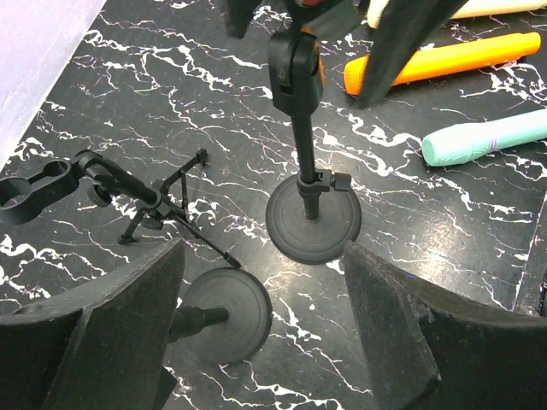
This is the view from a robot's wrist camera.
[request] Need the farther of the spot at (76, 79) and the spot at (151, 242) from the camera.
[reply] spot at (76, 79)
[request] Need the farther of the spot at (538, 288) and the spot at (494, 79) from the camera.
[reply] spot at (494, 79)
[request] Need the farther of the spot at (269, 271) and the spot at (175, 127) from the camera.
[reply] spot at (175, 127)
[request] Give me the range from the camera to the spot at (250, 131). In centimetres, please. Digits only.
[reply] 45.8
